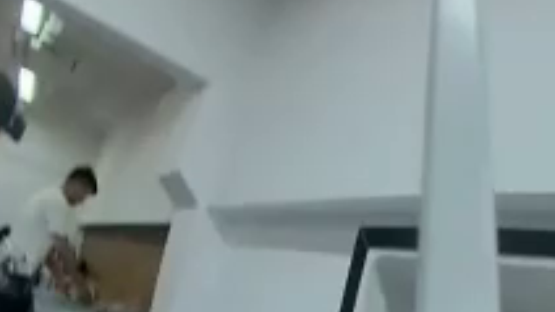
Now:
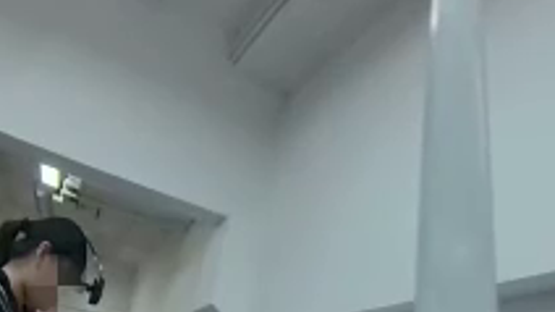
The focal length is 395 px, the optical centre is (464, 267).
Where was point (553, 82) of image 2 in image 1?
out of view
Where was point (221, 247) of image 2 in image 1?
[197, 113]
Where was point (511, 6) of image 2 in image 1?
out of view
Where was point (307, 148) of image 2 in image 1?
[308, 23]
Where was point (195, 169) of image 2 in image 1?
[185, 25]
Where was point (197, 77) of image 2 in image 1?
out of view
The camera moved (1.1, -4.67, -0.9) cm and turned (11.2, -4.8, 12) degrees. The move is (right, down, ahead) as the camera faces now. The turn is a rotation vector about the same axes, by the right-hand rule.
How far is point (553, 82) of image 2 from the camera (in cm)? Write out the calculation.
Same point in image 1: out of view, so can't triangulate
Depth by eye ≈ 108.1 cm
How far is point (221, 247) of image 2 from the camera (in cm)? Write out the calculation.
Same point in image 1: (197, 113)
Lens distortion: too large to triangulate
Depth by eye ≈ 195.8 cm
